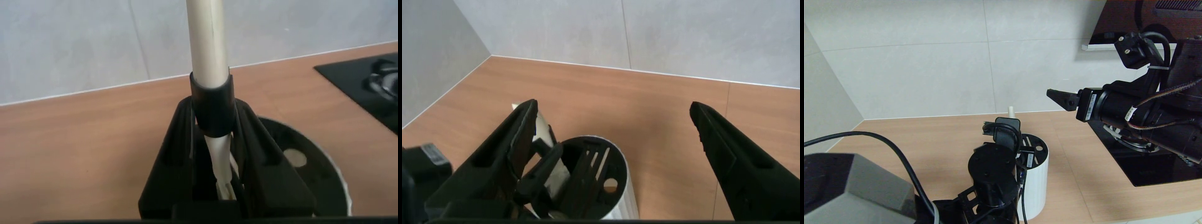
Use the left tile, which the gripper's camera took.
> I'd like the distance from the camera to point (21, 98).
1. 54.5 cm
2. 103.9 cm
1
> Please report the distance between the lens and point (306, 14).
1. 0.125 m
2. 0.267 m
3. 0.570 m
3
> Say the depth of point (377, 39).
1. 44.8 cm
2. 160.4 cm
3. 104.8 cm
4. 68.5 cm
4
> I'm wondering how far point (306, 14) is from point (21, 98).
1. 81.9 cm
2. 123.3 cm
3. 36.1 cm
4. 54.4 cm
1
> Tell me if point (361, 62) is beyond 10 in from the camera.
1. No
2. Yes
2
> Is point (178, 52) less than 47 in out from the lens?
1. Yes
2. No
1
